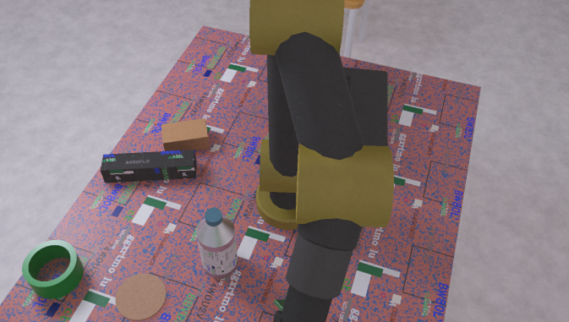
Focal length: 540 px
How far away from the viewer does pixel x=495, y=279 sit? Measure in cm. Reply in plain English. From where the picture was taken, pixel x=495, y=279 is about 174.4 cm away.
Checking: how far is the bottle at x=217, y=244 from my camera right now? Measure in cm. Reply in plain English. The bottle at x=217, y=244 lies at roughly 92.2 cm from the camera.
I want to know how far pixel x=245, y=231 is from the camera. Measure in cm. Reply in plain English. From the viewpoint of this photo, pixel x=245, y=231 is 107.9 cm away.
